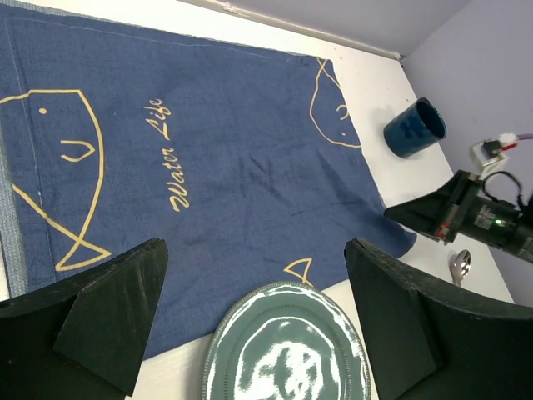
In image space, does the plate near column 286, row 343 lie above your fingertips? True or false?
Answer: False
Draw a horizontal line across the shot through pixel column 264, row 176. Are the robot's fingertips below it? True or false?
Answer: True
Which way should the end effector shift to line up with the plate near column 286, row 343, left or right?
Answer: Right
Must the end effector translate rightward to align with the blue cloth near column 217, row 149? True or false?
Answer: False
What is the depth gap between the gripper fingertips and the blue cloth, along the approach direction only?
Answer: 0.243 meters
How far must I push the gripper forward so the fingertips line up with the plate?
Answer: 0.032 meters
